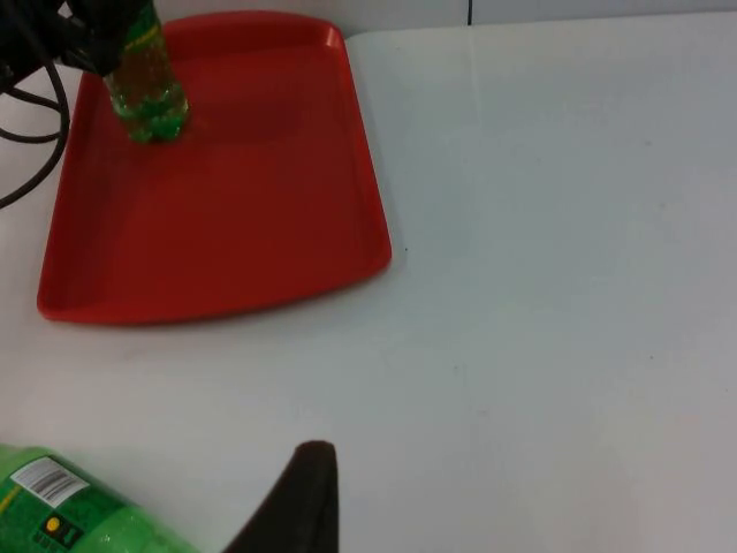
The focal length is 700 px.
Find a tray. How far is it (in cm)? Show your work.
Pixel: (230, 207)
Edge pixels: (56, 196), (365, 136)
Size in the image = √((365 − 56)² + (196 − 136)²) = 315 px
Real size ≈ 25.7 cm
Distance = focal length × real size ÷ size in the image = 700 × 25.7 ÷ 315 = 57.1 cm
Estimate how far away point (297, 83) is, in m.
0.672
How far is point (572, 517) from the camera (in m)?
0.389
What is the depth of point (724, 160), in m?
0.566
